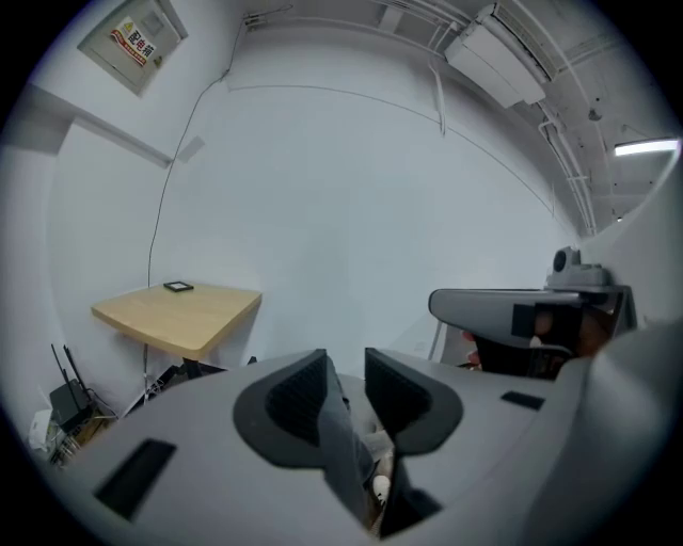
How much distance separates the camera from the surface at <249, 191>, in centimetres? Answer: 73.0 centimetres
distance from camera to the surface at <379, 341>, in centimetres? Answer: 98.9 centimetres
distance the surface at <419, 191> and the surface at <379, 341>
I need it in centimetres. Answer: 99.1 centimetres
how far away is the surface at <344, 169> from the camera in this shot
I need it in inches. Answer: 31.1 inches
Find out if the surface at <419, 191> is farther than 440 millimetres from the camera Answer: Yep
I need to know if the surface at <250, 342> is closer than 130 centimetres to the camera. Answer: Yep
